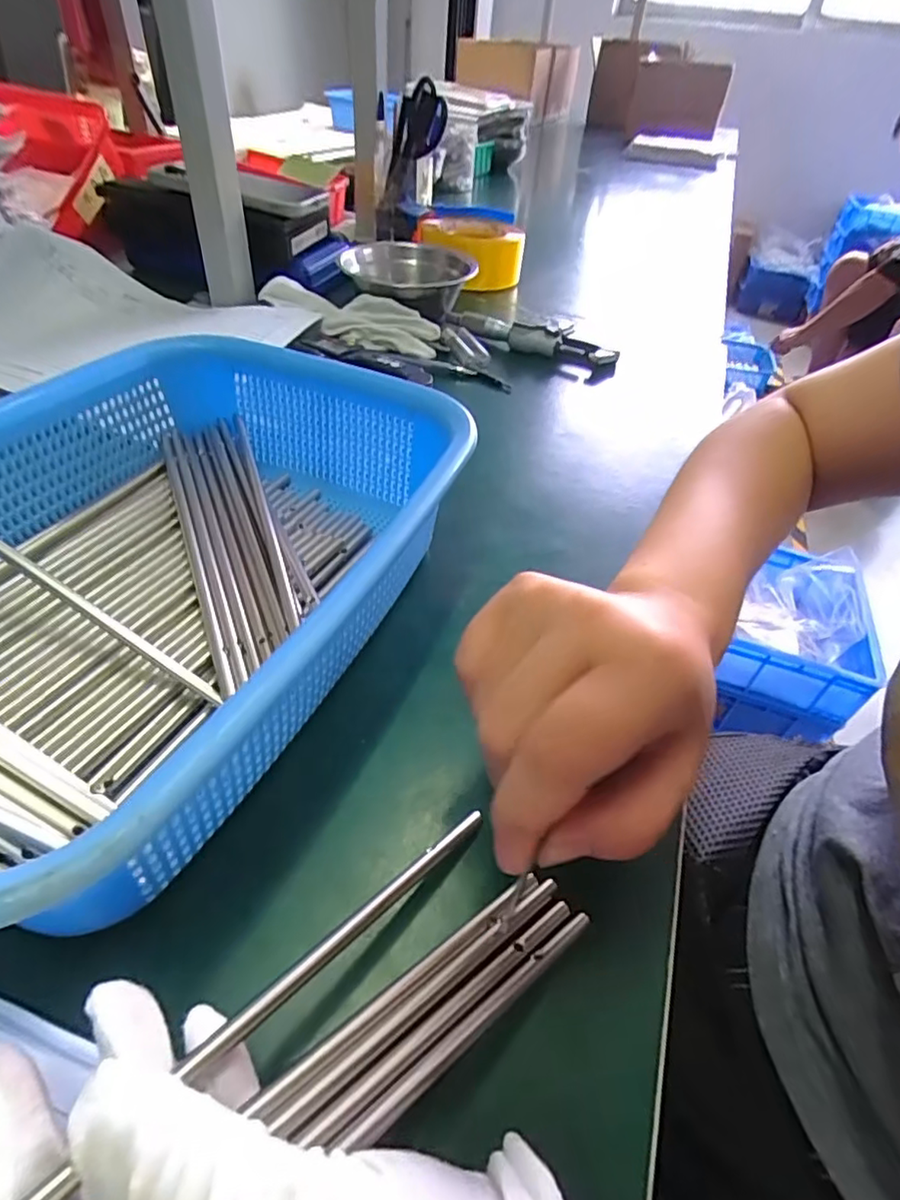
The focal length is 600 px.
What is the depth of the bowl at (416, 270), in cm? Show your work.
Edge pixels: (338, 260), (472, 278)
Real span ≈ 13.2 cm
Apparent span = √((472 - 338)² + (278 - 260)²) = 135 px
Depth = focal length × real span / apparent span = 600 × 13.2 / 135 = 58.7 cm
